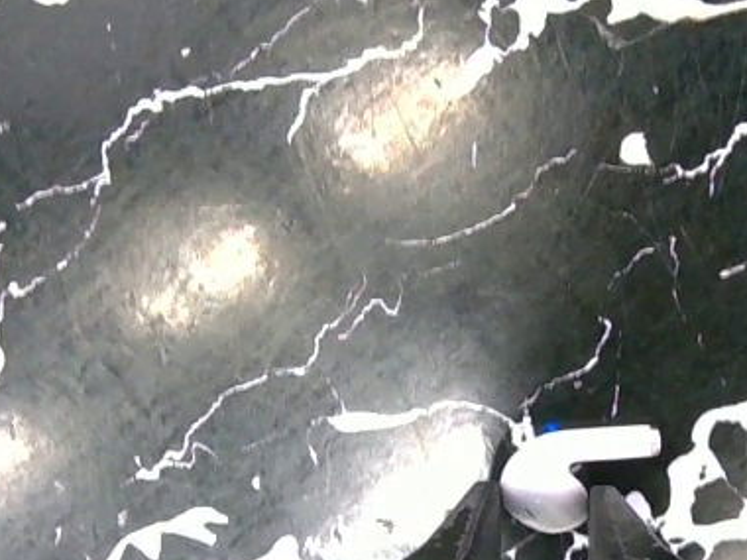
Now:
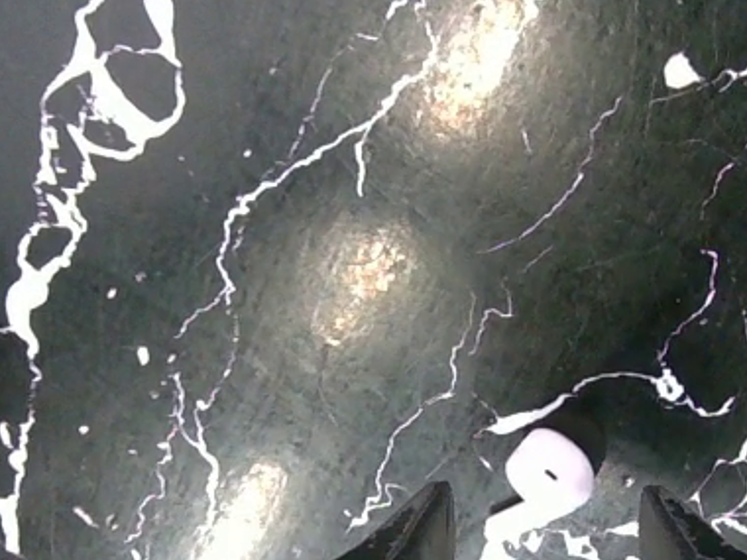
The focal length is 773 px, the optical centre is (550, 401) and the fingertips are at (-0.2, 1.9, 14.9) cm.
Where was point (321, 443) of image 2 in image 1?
[140, 375]
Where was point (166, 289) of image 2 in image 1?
[27, 152]
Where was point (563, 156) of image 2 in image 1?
[503, 181]
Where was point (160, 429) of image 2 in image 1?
out of view
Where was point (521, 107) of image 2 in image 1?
[482, 121]
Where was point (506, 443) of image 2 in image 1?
[342, 440]
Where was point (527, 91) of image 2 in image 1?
[493, 109]
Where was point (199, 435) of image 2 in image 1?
out of view
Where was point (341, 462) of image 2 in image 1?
[153, 404]
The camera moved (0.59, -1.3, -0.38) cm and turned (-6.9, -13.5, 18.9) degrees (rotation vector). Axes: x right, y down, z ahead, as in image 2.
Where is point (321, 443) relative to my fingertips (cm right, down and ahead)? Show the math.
Same point in image 1: (140, 375)
Lens distortion: small
Corrected for the turn = (140, 375) rotated by (6.9, 13.5, -18.9) degrees = (345, 384)
Shift in y = 384 - 443 = -59 px
Pixels from centre = 384 - 401 = -17 px
Depth = (focal length × move down - pixels from centre × move ahead) / shift = (773 × (-1.3) - (-17) × (-0.38)) / (-59) = (-1004.9 - 6.46) / (-59) = -1011.36 / (-59) = 17.1 cm
Right of the camera = (x - centre x) × depth / focal length = (321 - 550) × 17.1 / 773 = -5.1 cm
Down from the camera = (y - centre y) × depth / focal length = (443 - 401) × 17.1 / 773 = 0.9 cm
Offset = (right, down, depth) - fingertips = (-5.1, 0.9, 17.1) - (-0.2, 1.9, 14.9) = (-4.9, -1.0, 2.2) cm
Would closing now pinch that exact spot? no
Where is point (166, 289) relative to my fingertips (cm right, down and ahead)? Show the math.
Same point in image 1: (27, 152)
Lens distortion: small
Corrected for the turn = (27, 152) rotated by (6.9, 13.5, -18.9) degrees = (187, 226)
Shift in y = 226 - 289 = -63 px
Pixels from centre = 226 - 401 = -175 px
Depth = (focal length × move down - pixels from centre × move ahead) / shift = (773 × (-1.3) - (-175) × (-0.38)) / (-63) = (-1004.9 - 66.5) / (-63) = -1071.4 / (-63) = 17.0 cm
Right of the camera = (x - centre x) × depth / focal length = (166 - 550) × 17.0 / 773 = -8.4 cm
Down from the camera = (y - centre y) × depth / focal length = (289 - 401) × 17.0 / 773 = -2.5 cm
Offset = (right, down, depth) - fingertips = (-8.4, -2.5, 17.0) - (-0.2, 1.9, 14.9) = (-8.2, -4.4, 2.1) cm
Would closing now pinch that exact spot? no
